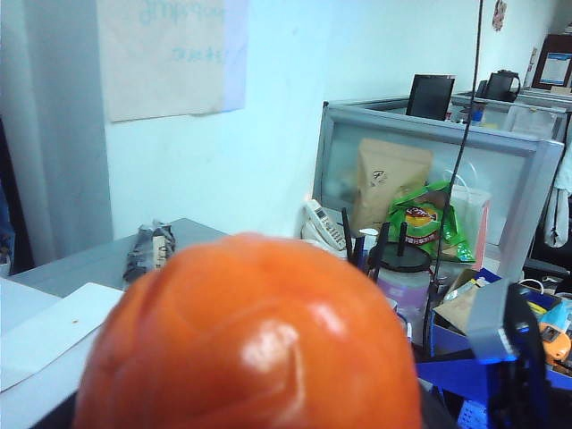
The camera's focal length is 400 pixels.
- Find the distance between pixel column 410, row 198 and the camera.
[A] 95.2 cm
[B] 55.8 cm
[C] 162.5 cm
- A
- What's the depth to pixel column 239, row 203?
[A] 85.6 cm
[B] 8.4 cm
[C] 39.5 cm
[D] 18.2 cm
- A
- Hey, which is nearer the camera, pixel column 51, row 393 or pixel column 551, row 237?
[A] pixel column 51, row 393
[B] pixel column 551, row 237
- A
